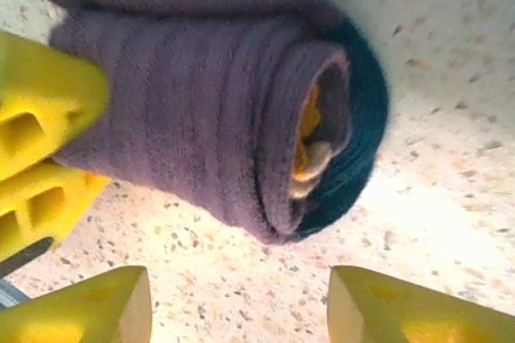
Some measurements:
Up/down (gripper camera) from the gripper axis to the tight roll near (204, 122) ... up
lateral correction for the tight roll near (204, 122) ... left 0.3 inches
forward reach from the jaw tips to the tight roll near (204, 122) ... 1.4 inches
